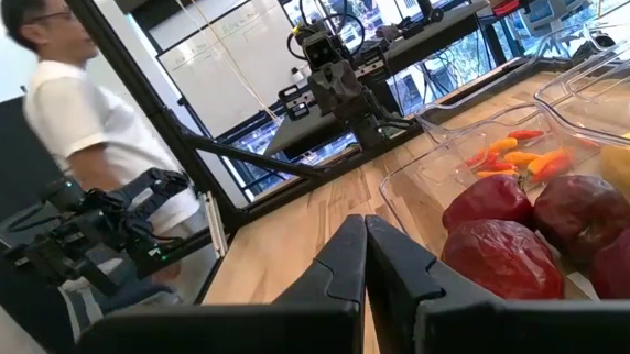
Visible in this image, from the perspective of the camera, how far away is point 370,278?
0.091m

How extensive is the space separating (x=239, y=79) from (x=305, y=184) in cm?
268.3

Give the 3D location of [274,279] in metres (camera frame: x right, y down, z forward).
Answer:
(-0.057, 0.150, 0.529)

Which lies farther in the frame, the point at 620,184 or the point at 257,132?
the point at 257,132

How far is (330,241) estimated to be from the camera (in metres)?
0.085

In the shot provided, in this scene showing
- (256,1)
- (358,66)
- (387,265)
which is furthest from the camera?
(256,1)

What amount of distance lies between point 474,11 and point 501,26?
2.245m

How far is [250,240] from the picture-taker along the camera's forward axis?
0.723 m

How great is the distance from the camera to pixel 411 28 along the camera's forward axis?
1152 millimetres

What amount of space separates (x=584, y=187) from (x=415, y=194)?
28.3 cm

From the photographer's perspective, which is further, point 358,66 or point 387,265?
point 358,66

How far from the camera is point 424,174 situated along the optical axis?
0.568m

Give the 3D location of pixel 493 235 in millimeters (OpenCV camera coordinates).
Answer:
(122, 40, 238)

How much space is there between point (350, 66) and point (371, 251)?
0.507 metres

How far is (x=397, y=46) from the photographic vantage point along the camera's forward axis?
3.506ft

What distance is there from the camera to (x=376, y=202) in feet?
1.872

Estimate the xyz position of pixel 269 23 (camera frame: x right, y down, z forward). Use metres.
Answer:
(-0.390, -1.327, 3.083)

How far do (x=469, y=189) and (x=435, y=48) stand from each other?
0.811 meters

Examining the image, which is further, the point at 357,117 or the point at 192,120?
the point at 192,120

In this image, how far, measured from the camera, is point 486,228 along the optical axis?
0.812 ft

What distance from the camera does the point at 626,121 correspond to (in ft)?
1.308

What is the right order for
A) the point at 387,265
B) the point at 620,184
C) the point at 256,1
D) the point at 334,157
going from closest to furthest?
the point at 387,265 → the point at 620,184 → the point at 334,157 → the point at 256,1

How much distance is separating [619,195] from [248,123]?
3.278m
